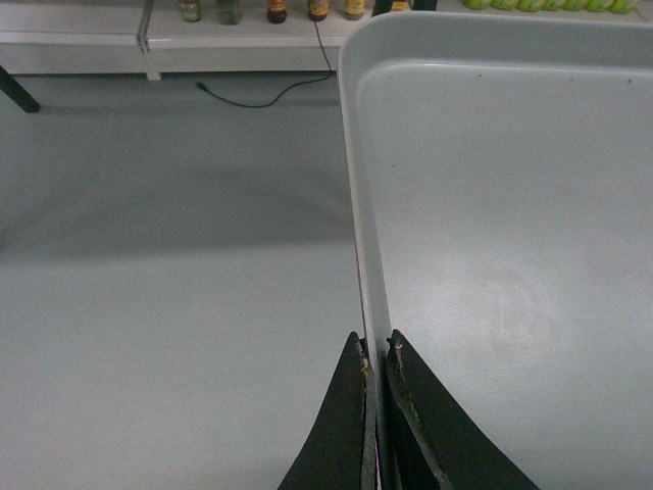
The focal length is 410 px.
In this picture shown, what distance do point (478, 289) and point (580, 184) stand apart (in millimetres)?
61

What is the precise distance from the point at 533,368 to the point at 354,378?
0.06 m

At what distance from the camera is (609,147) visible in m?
0.15

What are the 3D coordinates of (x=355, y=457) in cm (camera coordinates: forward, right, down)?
(6.4, 0.3, 3.2)

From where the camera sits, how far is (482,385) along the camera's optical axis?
0.11 meters

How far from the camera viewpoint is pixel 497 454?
0.205 ft

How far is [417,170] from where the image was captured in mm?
133

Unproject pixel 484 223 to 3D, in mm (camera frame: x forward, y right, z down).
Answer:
(134, 49, -10)

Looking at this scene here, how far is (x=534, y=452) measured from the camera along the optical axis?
0.10 meters

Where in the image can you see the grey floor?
(174, 277)

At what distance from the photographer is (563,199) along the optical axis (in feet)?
0.46

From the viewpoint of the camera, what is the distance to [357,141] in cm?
13.6

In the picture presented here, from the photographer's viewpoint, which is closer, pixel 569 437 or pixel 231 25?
pixel 569 437

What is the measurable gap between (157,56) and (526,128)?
144.9 cm

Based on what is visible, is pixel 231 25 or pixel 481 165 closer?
pixel 481 165

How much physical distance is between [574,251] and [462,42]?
3.54 inches

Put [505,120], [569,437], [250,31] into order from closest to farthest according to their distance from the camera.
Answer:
[569,437]
[505,120]
[250,31]

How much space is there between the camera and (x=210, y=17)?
4.332ft

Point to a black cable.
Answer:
(272,102)
